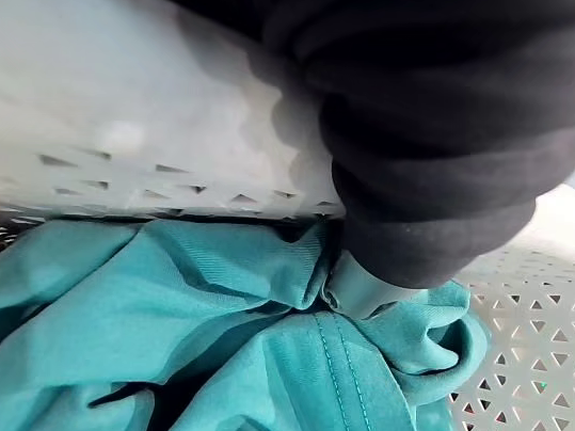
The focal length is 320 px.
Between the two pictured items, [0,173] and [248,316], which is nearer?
[0,173]

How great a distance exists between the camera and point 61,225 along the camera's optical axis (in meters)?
0.10

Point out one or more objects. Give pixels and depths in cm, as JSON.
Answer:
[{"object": "teal garment", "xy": [173, 346], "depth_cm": 9.8}]

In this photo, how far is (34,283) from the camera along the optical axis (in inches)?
3.66

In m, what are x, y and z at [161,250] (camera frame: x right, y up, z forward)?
(-0.035, -0.010, 0.093)

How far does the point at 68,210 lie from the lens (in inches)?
3.92

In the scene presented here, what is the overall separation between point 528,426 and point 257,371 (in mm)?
145

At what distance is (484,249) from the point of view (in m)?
0.07

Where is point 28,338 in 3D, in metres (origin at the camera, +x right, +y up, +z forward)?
(-0.064, -0.030, 0.083)

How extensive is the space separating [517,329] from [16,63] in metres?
0.21

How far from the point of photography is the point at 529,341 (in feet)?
0.52

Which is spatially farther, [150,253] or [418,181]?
[150,253]

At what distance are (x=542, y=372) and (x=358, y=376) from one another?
113 millimetres

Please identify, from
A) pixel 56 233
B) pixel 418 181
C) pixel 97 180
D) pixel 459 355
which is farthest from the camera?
pixel 459 355

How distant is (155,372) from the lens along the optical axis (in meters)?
0.10

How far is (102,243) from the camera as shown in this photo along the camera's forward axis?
97 millimetres

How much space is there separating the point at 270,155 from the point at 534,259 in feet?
0.39

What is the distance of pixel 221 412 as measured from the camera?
9.9cm
